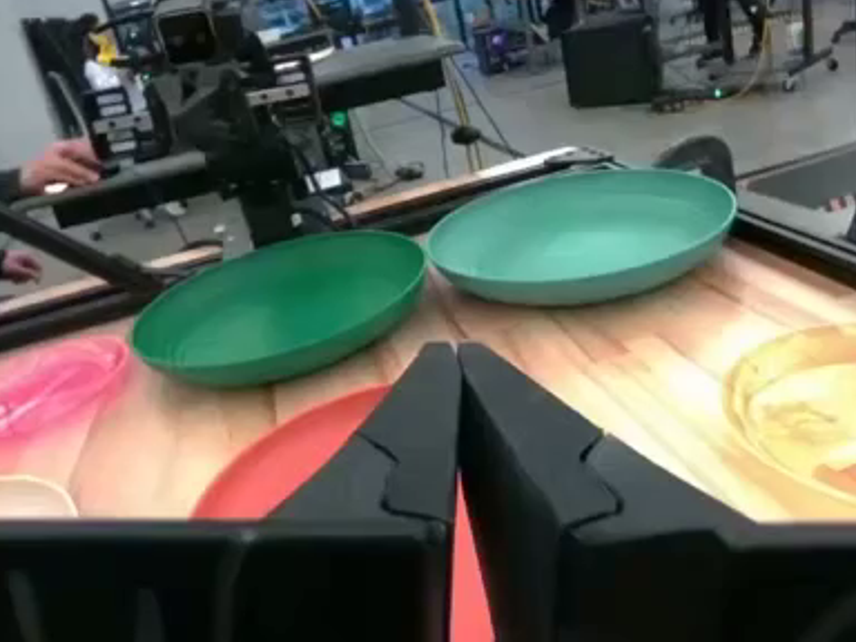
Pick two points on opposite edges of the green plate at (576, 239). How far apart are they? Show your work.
Physical size ≈ 23.5 cm
Opposite edges: (433, 259), (731, 216)
Size in the image = sqrt((731 - 433)^2 + (259 - 216)^2) = 301 px
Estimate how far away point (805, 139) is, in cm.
336.4
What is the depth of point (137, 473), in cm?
46.0
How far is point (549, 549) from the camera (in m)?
0.065
